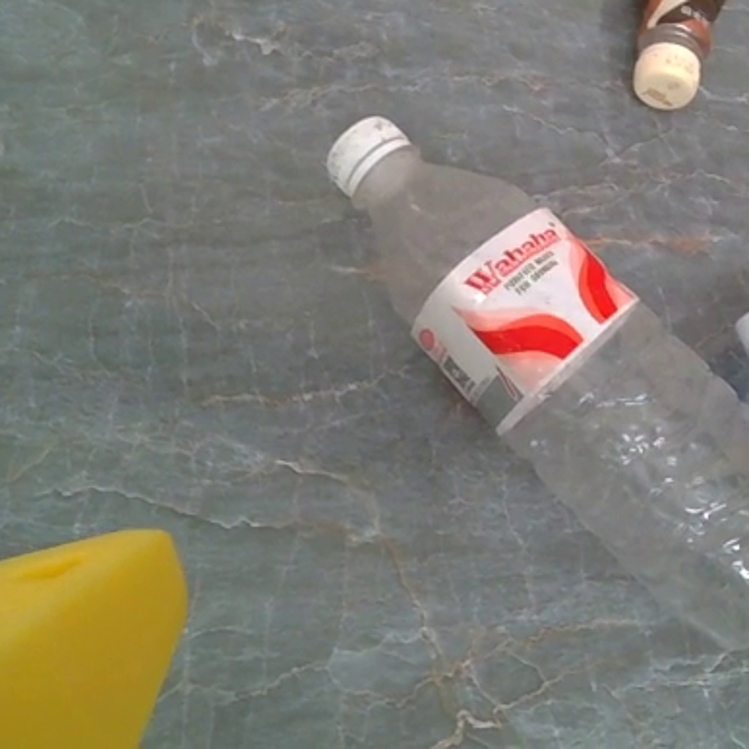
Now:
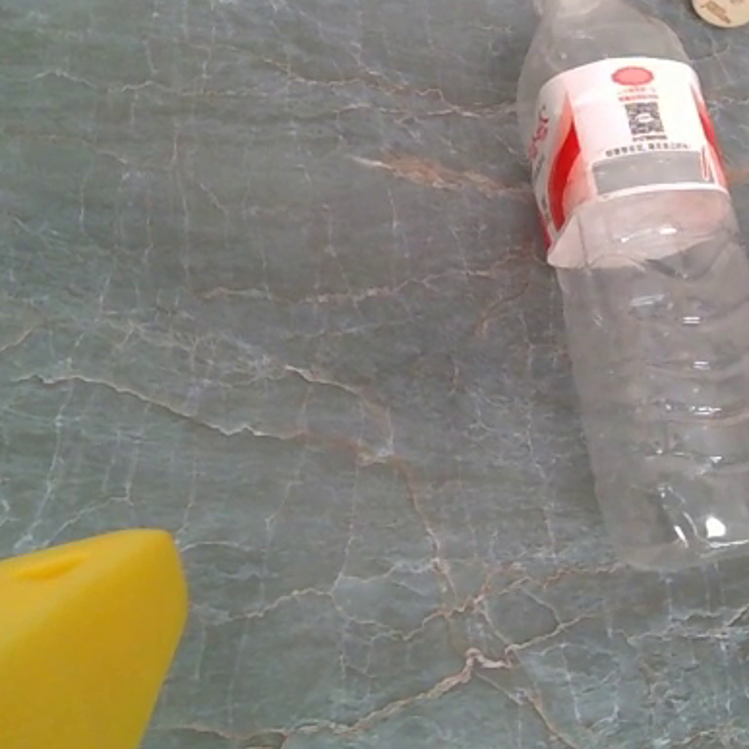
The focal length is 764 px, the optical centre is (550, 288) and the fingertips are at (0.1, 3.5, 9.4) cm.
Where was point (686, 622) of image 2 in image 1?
[667, 671]
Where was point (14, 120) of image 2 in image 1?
[30, 266]
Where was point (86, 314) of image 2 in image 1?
[97, 430]
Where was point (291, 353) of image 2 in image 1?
[281, 448]
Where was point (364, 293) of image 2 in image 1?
[346, 388]
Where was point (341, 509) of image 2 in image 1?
[334, 589]
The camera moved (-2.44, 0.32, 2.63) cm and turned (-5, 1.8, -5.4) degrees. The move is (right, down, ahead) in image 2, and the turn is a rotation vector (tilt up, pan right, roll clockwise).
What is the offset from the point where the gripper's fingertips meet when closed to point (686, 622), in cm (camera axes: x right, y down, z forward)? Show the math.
Same point in image 1: (667, 671)
Lens distortion: small
With the camera's turn undone = (667, 671) rotated by (5, -1.8, 5.4) degrees = (607, 597)
Shift in x = 607 - 686 = -79 px
Pixels from centre = 607 - 550 = 57 px
Depth = (focal length × move right - pixels from centre × move ahead) / shift = (764 × (-2.44) - 57 × 2.63) / (-79) = (-1864.16 - 149.91) / (-79) = -2014.07 / (-79) = 25.5 cm
Right of the camera = (x - centre x) × depth / focal length = (686 - 550) × 25.5 / 764 = 4.5 cm
Down from the camera = (y - centre y) × depth / focal length = (622 - 288) × 25.5 / 764 = 11.1 cm
Offset = (right, down, depth) - fingertips = (4.5, 11.1, 25.5) - (0.1, 3.5, 9.4) = (4.4, 7.6, 16.1) cm
Would closing now pinch that exact spot? no
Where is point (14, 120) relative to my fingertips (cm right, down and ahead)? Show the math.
Same point in image 1: (30, 266)
Lens distortion: small
With the camera's turn undone = (30, 266) rotated by (5, -1.8, 5.4) degrees = (-3, 146)
Shift in y = 146 - 120 = 26 px
Pixels from centre = 146 - 288 = -142 px
Depth = (focal length × move down - pixels from centre × move ahead) / shift = (764 × 0.32 - (-142) × 2.63) / 26 = (244.48 - (-373.46)) / 26 = 617.94 / 26 = 23.8 cm
Right of the camera ≈ -16.9 cm
Down from the camera ≈ -5.3 cm
Offset = (right, down, depth) - fingertips = (-16.9, -5.3, 23.8) - (0.1, 3.5, 9.4) = (-17.0, -8.8, 14.4) cm
Would closing now pinch that exact spot? no
